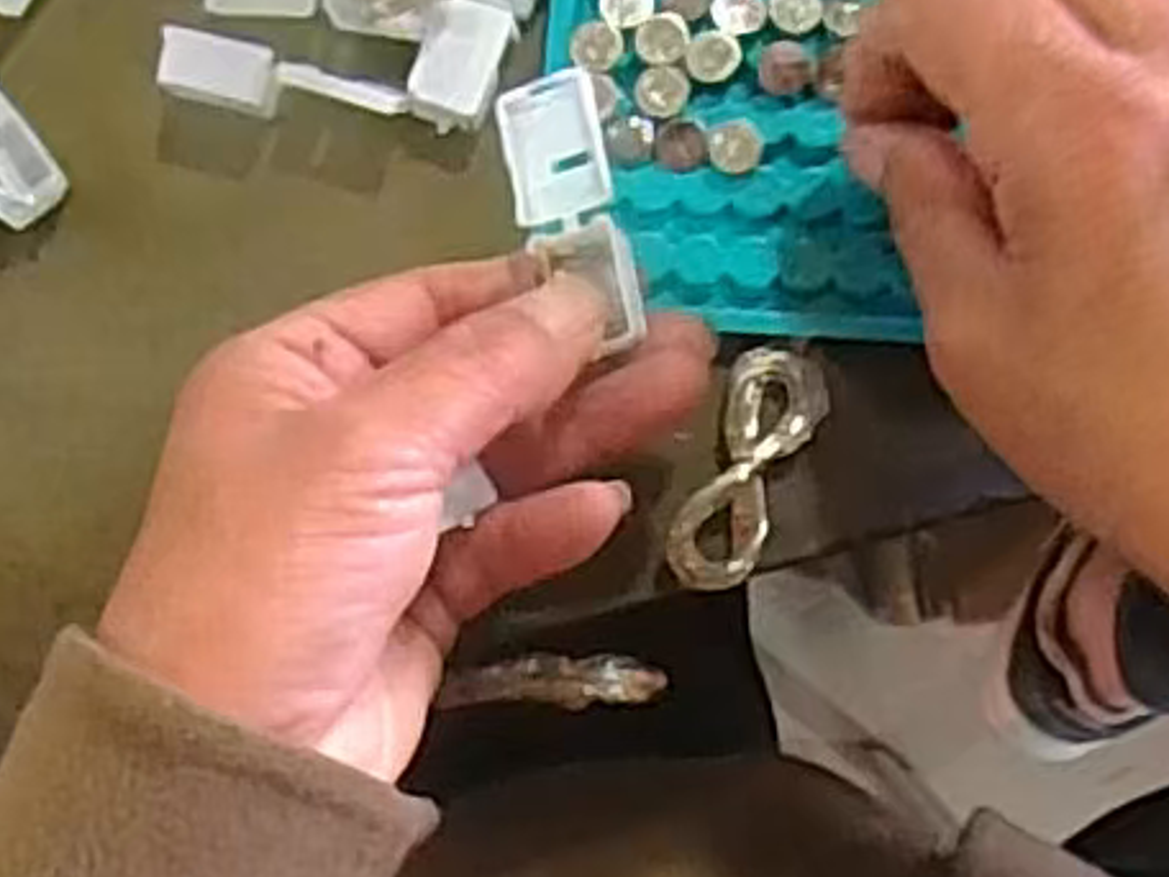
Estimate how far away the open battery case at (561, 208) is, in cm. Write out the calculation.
Edges: (543, 75), (609, 352)
Actual span ~ 5.5 cm
Apparent span = sqrt((609 - 543)**2 + (352 - 75)**2) = 285 px
Focal length ~ 1490 px
Depth = focal length * actual span / apparent span = 1490 * 5.5 / 285 = 28.8 cm
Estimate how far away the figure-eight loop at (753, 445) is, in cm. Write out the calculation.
Edges: (794, 349), (702, 592)
Actual span ~ 5.5 cm
Apparent span = sqrt((794 - 702)**2 + (592 - 349)**2) = 260 px
Depth = focal length * actual span / apparent span = 1490 * 5.5 / 260 = 31.5 cm
